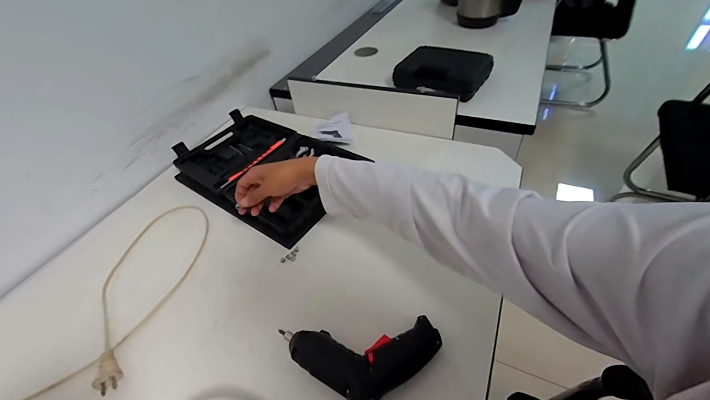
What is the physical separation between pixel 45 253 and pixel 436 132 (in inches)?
30.70

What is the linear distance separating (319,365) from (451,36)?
1.222m

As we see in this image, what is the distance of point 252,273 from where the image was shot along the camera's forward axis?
19.62 inches

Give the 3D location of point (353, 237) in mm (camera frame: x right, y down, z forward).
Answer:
(-2, 60, 501)

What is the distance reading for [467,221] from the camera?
33.1 centimetres

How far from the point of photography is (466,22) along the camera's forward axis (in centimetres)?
110.0

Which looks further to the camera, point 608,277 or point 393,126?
point 393,126

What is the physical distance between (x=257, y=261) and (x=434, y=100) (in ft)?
1.482

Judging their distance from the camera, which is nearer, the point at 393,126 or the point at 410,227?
the point at 410,227

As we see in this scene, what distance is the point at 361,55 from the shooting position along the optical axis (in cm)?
103.7

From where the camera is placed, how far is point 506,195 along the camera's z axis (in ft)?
1.030

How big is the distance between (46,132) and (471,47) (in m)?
1.262

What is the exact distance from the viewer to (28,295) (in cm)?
52.2

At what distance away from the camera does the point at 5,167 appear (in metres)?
0.549

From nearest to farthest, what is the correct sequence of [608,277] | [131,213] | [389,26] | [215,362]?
1. [608,277]
2. [215,362]
3. [131,213]
4. [389,26]

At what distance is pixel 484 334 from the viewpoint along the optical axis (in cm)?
38.1

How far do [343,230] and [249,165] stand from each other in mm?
253

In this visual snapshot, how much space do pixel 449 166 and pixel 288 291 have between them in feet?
1.465

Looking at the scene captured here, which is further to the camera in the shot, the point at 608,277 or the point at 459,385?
the point at 459,385

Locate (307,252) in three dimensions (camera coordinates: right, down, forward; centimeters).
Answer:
(-7.3, 8.1, 49.6)

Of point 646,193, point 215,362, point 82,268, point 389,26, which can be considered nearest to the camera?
point 215,362

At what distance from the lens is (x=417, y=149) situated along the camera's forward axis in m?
0.727

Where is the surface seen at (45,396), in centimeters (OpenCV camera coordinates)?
(-36.8, 23.4, 38.0)
